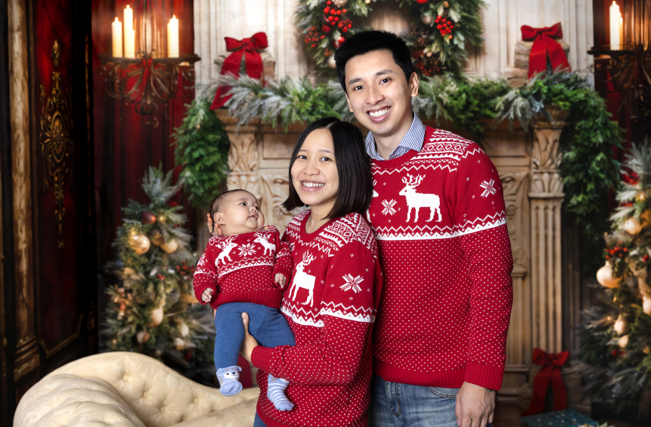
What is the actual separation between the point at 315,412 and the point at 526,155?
2695 mm

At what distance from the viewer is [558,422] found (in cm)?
312

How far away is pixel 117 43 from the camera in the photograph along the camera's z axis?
360cm

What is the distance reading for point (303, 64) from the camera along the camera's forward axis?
11.9 ft

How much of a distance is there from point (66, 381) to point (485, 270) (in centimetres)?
182

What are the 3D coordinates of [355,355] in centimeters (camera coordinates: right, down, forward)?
(8, 36, 133)

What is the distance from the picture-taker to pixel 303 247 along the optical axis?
5.26ft

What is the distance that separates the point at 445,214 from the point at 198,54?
9.03 ft

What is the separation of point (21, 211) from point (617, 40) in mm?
3711

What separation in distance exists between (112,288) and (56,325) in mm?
475

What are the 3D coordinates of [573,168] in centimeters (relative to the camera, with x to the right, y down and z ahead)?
(162, -30, 346)

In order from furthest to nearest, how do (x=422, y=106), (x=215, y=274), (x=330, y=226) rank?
(x=422, y=106)
(x=215, y=274)
(x=330, y=226)

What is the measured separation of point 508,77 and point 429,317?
100 inches

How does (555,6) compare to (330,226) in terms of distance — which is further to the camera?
(555,6)

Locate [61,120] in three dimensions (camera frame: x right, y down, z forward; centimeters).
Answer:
(-161, -56, 322)

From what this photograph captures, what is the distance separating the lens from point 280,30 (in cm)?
362

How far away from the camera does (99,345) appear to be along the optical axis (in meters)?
3.62

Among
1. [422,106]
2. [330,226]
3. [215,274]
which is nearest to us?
[330,226]

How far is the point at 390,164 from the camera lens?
1569 millimetres

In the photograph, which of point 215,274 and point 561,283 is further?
point 561,283

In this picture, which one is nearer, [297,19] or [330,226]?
[330,226]

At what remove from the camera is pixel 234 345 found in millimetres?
1565

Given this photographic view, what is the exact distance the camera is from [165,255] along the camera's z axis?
11.8 feet
